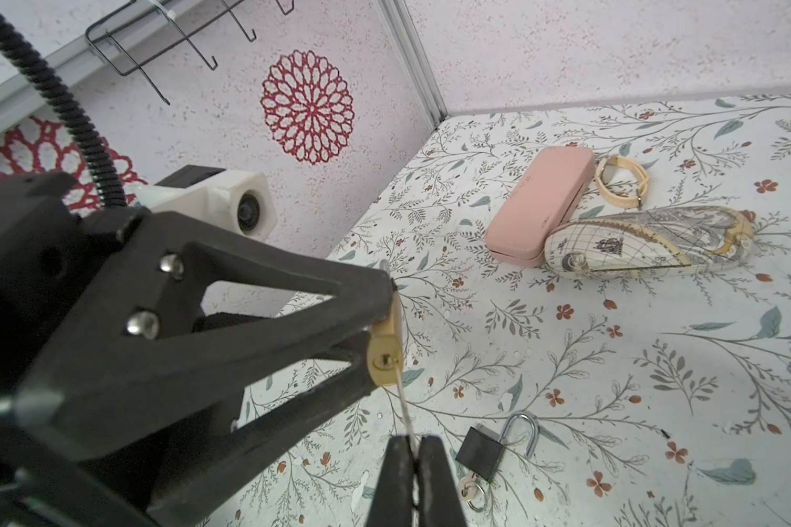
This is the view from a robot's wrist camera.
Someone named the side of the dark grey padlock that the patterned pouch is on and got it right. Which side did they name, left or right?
Right

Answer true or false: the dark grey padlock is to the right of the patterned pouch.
False

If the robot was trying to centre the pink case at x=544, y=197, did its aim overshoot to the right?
No

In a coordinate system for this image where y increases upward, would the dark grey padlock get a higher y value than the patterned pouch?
No

